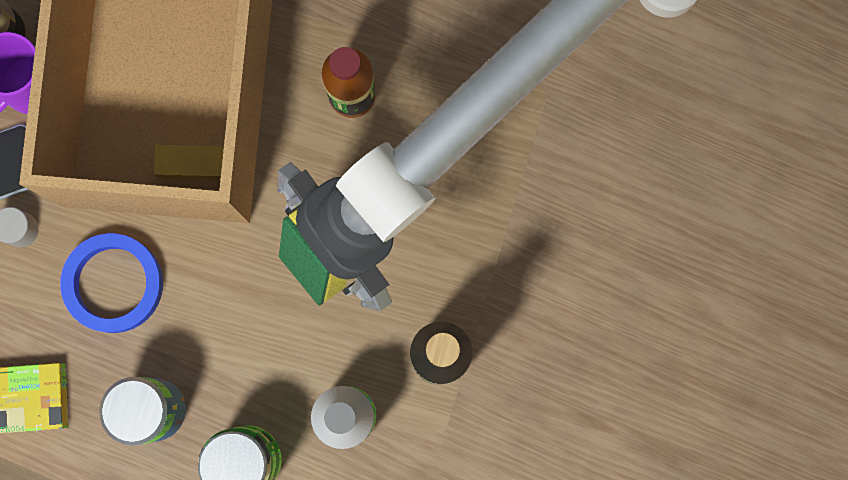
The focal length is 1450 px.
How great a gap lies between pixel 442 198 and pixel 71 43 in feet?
1.366

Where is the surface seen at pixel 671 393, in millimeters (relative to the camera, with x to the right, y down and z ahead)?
(261, 162, 1530)

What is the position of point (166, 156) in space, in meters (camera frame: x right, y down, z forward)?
(-0.270, -0.088, 1.523)

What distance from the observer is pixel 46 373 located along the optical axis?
1.501 metres

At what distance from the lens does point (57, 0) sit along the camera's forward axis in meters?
1.418

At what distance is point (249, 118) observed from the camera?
1.471m

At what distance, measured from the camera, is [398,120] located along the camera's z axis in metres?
1.559

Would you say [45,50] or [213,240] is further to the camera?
[213,240]

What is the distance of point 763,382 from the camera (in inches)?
60.30

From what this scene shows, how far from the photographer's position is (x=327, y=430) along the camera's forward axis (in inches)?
55.29

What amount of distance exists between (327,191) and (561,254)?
38.6cm

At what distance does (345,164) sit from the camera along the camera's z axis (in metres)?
1.554

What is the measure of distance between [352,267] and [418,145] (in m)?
0.171

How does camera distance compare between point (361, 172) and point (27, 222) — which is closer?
point (361, 172)

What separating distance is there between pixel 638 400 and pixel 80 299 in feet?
1.961

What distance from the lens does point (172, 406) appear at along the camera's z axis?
56.71 inches

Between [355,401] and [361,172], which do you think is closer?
[361,172]

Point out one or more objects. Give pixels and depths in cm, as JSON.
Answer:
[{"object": "can", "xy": [142, 410], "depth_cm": 140.5}, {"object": "bottle", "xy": [343, 417], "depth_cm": 138.3}]
